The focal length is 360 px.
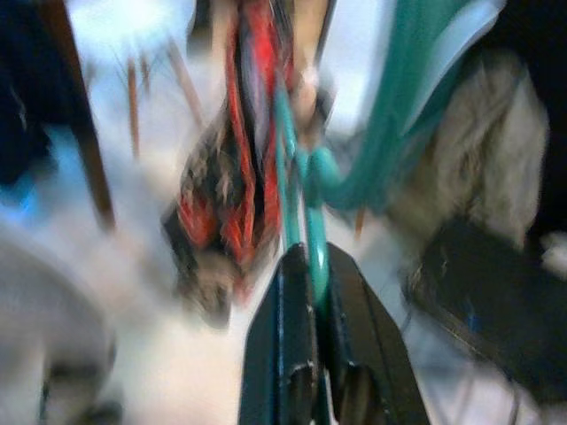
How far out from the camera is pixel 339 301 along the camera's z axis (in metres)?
0.076

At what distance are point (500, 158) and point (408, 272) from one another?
44.5 centimetres

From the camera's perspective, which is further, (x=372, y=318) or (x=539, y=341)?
(x=539, y=341)

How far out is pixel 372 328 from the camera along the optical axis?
0.237 feet

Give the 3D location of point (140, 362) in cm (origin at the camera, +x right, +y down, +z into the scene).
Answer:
(-33.9, 36.7, 84.0)

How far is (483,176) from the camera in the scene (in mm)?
1050

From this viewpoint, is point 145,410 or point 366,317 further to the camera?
point 145,410

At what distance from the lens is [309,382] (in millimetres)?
65

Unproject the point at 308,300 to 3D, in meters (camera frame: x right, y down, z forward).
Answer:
(0.005, 0.020, 0.075)

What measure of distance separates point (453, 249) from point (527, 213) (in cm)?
29.0

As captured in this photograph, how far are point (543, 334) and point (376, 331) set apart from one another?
3.331 feet

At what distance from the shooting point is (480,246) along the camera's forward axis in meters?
0.904

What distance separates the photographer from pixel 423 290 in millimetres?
840

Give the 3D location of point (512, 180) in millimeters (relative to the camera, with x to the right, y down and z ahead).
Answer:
(646, -75, 1015)

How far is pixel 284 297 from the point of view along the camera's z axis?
79 millimetres

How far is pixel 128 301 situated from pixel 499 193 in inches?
42.14

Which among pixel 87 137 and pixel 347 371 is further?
pixel 87 137

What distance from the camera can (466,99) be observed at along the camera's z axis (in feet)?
3.303

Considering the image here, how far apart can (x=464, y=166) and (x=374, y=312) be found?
114.7 centimetres

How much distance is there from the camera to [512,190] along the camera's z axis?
102.4cm
